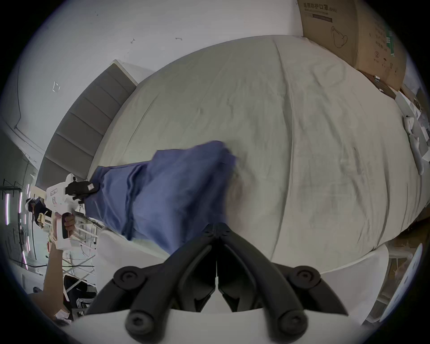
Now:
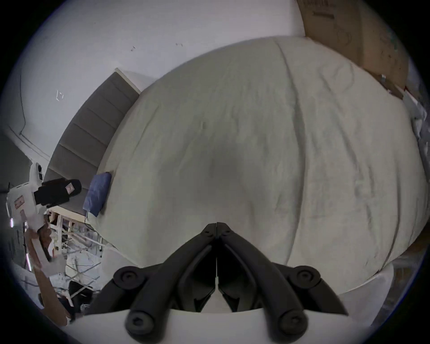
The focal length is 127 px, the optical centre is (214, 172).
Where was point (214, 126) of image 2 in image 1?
[210, 112]
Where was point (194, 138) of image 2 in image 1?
[192, 122]
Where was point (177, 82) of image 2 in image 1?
[175, 75]
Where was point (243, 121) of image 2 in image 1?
[237, 108]
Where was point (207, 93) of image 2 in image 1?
[204, 84]
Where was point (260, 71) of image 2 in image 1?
[255, 66]
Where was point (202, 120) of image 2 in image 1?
[200, 107]
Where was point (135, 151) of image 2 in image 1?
[133, 137]
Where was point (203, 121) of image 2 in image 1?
[200, 107]
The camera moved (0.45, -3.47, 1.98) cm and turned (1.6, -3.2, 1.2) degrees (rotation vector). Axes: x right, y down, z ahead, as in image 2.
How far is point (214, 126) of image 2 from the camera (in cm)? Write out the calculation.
In image 1: (210, 112)
Lens distortion: too large to triangulate
Depth by eye ≈ 26.1 cm
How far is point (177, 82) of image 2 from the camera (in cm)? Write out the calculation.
In image 1: (175, 75)
Lens distortion: too large to triangulate
Depth by eye ≈ 51.6 cm
